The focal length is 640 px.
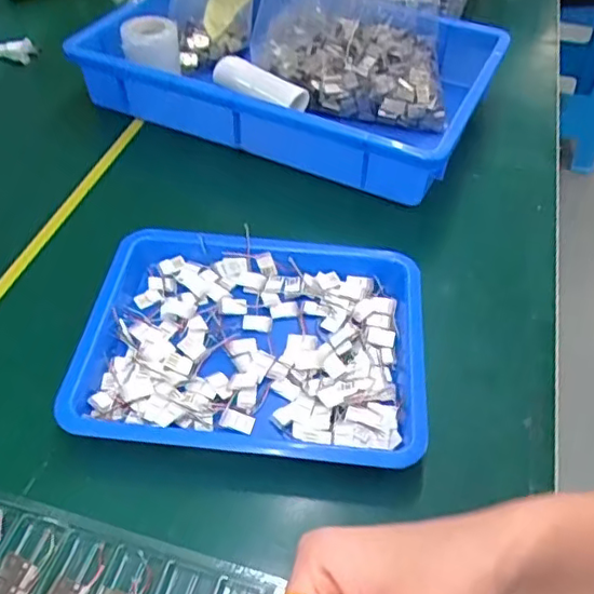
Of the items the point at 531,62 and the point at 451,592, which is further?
the point at 531,62

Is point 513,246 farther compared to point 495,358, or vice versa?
point 513,246

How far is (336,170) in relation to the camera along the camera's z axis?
545mm

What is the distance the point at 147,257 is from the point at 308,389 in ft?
0.526

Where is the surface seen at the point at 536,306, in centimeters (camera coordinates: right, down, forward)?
(17.6, 0.7, 46.9)

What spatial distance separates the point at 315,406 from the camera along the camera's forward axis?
39.1cm

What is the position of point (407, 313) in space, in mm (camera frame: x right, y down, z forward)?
(76, 11, 434)

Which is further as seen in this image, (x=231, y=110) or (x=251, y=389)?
(x=231, y=110)

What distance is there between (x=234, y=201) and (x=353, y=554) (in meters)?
0.431

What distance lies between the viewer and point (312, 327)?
1.460 feet

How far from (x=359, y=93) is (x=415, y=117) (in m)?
0.058

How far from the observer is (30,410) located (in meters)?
0.434

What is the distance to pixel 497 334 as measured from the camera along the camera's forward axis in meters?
0.462

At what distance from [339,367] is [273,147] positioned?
23.2 cm

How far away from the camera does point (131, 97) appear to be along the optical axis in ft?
1.950

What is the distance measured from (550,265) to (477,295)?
0.073 metres

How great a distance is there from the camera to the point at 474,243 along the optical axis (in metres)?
0.508

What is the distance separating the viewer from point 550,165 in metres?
0.607

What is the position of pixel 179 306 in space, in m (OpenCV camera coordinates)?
(-0.083, 0.006, 0.448)

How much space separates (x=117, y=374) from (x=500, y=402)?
0.249m

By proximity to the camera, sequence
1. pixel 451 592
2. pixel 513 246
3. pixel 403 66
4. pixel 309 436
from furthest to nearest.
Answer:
pixel 403 66
pixel 513 246
pixel 309 436
pixel 451 592

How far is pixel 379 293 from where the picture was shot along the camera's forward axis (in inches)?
18.20

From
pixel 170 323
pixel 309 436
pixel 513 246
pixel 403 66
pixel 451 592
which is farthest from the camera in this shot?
pixel 403 66
